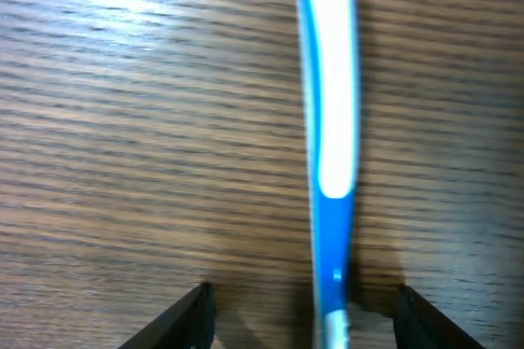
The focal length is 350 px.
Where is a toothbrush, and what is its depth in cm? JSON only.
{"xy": [326, 1], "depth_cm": 6.7}
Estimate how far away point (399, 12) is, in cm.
7.2
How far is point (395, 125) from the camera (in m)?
0.08
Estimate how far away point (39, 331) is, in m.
0.10
